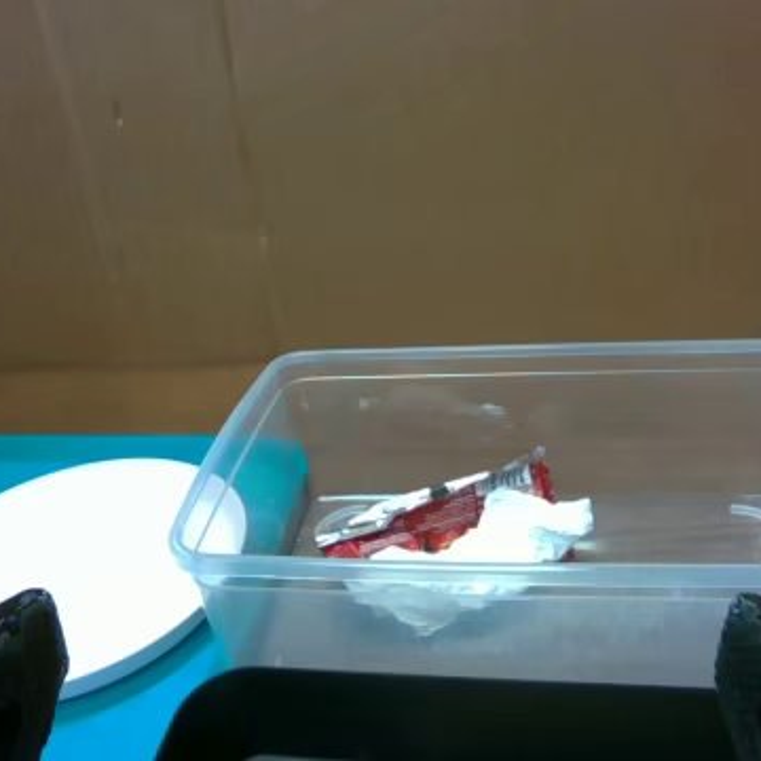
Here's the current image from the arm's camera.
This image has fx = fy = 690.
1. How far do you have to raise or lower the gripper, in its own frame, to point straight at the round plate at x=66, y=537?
down 0.187 m
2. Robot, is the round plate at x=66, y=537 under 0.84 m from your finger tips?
yes
